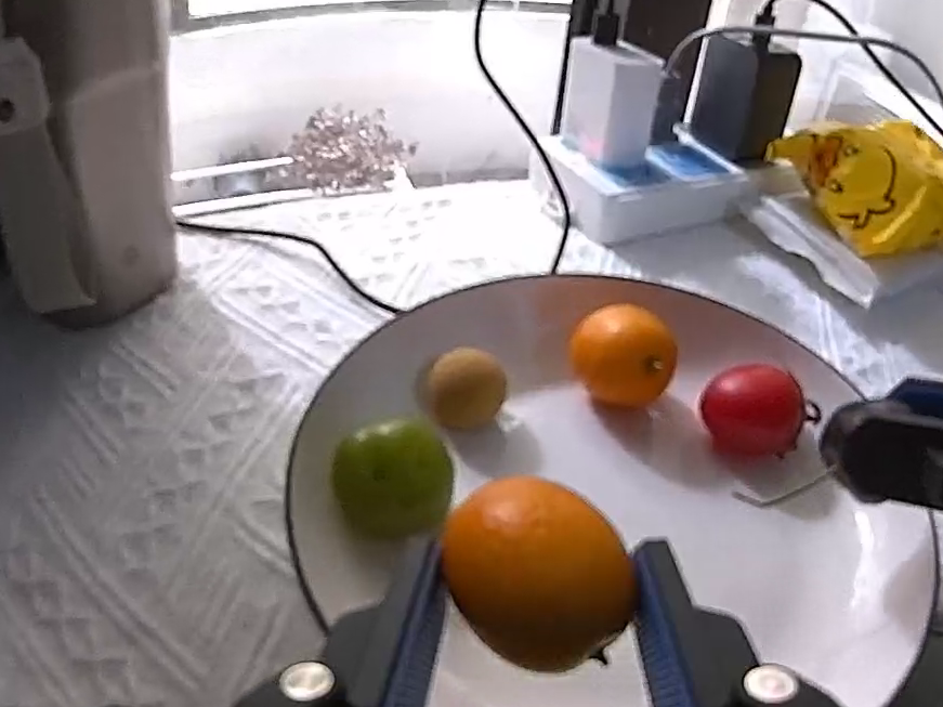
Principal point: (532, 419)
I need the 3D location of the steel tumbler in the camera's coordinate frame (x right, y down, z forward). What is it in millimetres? -147, -95, 169
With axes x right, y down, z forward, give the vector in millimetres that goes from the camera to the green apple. -34, 21, 159
